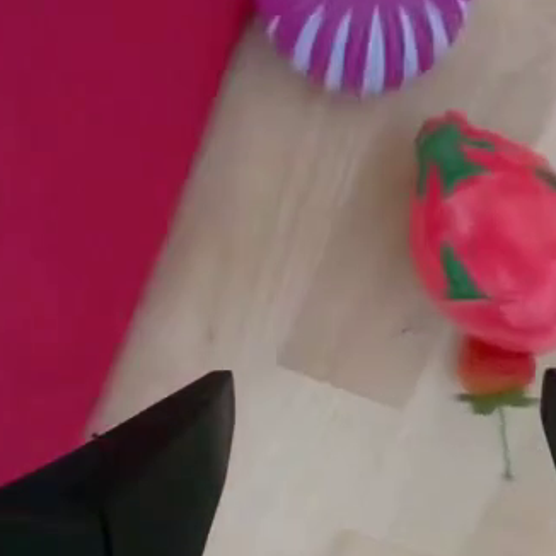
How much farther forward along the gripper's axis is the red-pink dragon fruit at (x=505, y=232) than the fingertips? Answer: ~0.037 m
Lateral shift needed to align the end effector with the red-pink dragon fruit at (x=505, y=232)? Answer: 0.032 m right
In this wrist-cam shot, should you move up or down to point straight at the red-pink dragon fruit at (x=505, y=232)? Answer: up
